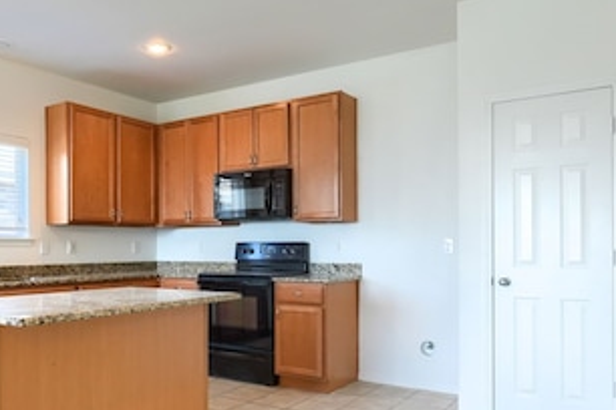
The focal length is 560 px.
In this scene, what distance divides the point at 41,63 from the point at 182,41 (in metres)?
1.32

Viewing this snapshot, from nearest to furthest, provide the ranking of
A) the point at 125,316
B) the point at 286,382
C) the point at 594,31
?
the point at 125,316
the point at 594,31
the point at 286,382

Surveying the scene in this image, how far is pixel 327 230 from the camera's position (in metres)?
4.92

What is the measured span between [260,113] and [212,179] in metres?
0.76

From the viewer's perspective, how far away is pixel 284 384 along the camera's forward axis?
14.6ft

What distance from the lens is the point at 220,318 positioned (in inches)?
186

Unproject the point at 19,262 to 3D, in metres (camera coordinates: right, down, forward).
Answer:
(-2.42, 0.48, 4.39)

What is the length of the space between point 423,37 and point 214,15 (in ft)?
5.15

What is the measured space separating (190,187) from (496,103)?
2.81 m

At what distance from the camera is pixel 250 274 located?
4.71m

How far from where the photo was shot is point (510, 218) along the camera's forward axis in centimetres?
356

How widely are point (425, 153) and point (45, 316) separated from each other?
10.9 ft

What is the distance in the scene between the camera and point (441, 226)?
14.6ft

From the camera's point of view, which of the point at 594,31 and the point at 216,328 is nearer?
the point at 594,31

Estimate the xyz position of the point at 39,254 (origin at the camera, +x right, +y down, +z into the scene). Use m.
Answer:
(-2.33, 0.43, 4.57)

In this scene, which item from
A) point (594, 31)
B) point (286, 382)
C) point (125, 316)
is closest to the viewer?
point (125, 316)

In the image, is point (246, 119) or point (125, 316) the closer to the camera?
point (125, 316)

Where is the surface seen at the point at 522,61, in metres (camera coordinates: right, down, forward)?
(1.23, -0.83, 3.59)

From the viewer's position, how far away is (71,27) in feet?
12.3

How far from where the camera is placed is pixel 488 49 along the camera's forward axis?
3.69m

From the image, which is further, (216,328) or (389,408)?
(216,328)

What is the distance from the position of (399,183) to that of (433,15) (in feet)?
4.22

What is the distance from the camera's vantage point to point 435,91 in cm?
454
